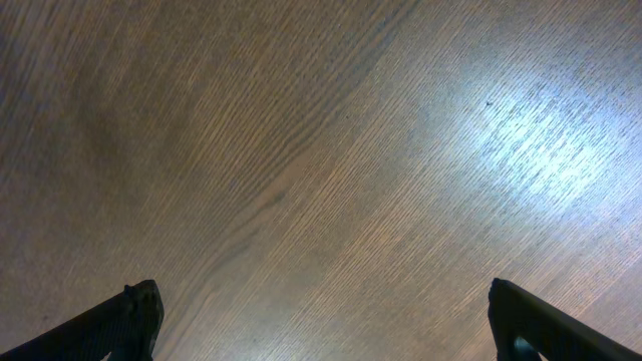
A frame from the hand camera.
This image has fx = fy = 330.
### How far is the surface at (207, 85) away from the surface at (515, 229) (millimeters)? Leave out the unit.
259

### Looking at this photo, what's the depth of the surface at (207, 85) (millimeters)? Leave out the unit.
217

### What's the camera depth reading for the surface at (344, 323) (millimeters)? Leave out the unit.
283

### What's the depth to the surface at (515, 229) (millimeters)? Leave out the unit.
261

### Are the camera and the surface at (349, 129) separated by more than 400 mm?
no

